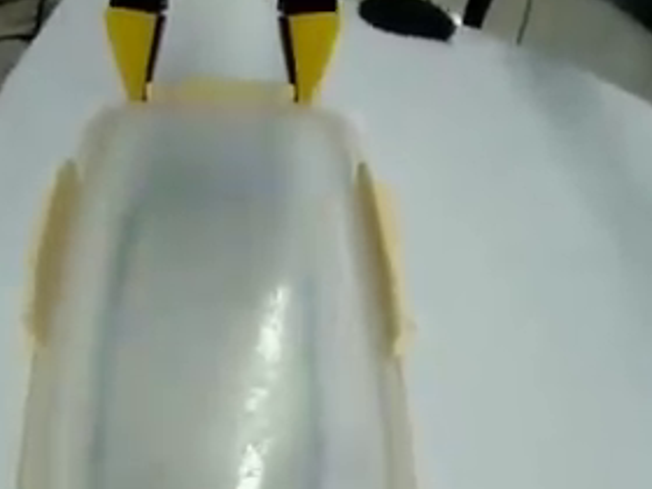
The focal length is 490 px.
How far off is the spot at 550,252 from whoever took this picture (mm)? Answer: 336 mm.
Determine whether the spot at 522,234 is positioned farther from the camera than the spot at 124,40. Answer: Yes.
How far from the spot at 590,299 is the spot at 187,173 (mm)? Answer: 283 mm.
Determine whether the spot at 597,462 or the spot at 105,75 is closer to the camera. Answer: The spot at 597,462.
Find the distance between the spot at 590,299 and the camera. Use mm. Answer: 322 mm.
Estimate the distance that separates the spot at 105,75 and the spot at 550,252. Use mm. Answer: 358 mm.
